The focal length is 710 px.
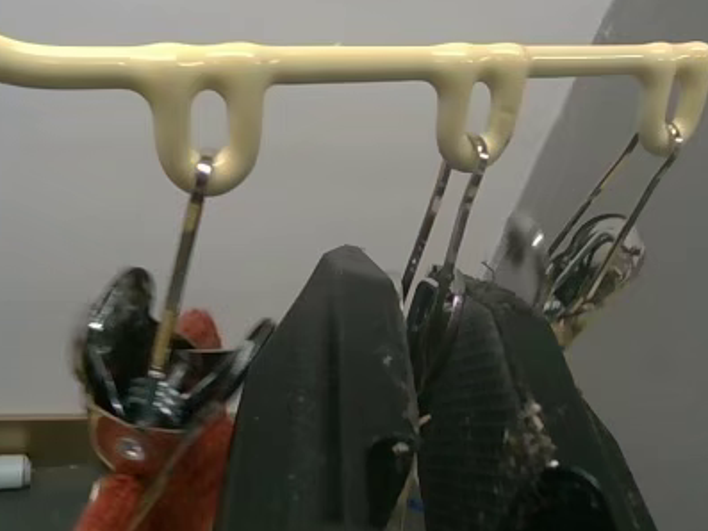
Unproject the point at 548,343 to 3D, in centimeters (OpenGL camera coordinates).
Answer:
(2.2, -0.9, -8.1)

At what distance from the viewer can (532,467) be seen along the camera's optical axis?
66 millimetres

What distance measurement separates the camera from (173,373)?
0.106 metres

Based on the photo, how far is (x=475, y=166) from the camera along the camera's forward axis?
0.389ft

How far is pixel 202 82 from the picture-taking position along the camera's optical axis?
9.4 centimetres

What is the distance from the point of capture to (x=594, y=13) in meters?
0.945

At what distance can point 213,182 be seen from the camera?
101mm

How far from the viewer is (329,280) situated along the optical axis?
0.285ft

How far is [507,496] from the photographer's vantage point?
0.219 feet

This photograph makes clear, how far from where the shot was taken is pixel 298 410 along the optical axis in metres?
0.066

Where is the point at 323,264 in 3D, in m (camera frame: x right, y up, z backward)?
(-0.004, 0.000, -0.093)

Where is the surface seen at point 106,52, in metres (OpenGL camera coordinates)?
(-0.035, 0.030, -0.097)
